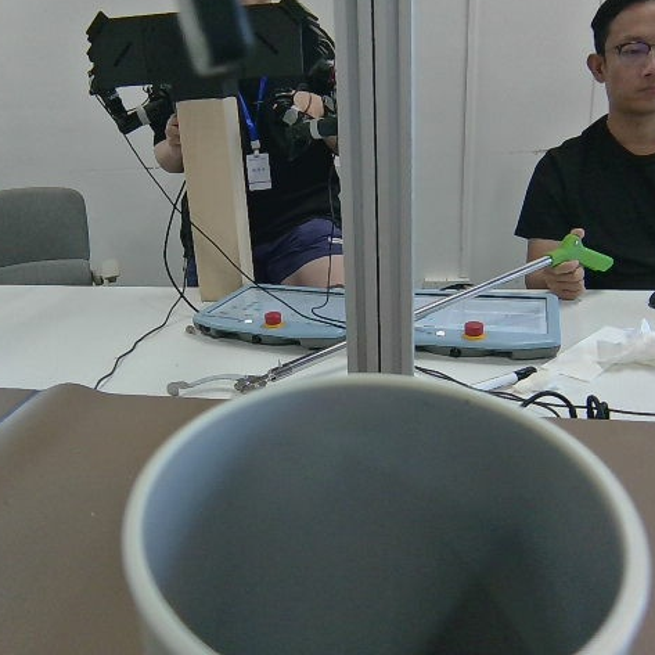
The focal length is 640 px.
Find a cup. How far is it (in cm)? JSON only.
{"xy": [363, 515], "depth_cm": 15.2}
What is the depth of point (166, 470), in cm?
12.7
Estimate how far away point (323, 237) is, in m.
1.531
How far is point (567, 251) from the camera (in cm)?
113.7
